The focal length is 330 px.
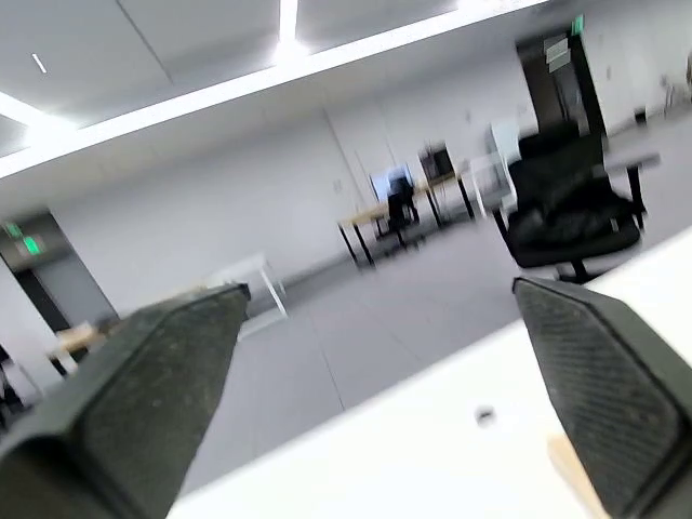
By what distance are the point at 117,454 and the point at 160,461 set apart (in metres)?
0.01

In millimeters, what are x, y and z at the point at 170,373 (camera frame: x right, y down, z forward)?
(-36, 18, 62)

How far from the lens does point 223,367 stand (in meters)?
0.08

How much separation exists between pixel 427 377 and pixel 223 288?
41.9 centimetres

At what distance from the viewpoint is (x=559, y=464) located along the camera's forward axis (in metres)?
0.28

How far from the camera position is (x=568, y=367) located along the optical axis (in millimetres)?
70

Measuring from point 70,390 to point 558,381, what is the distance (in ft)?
0.31

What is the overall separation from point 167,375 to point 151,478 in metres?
0.02

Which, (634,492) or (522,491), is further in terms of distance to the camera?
(522,491)

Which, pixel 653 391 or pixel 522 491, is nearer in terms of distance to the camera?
pixel 653 391

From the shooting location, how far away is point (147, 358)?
2.27 inches

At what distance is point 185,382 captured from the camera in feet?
0.22

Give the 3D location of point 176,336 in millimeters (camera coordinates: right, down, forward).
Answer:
(-36, 12, 65)

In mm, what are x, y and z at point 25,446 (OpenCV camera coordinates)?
(-44, 22, 42)

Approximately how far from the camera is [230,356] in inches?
3.35

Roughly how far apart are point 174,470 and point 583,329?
8.5 cm

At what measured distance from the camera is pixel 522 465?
29.1 cm

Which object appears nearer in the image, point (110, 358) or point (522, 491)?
point (110, 358)

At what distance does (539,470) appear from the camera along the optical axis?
0.927 ft

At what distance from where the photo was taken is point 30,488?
1.65 inches
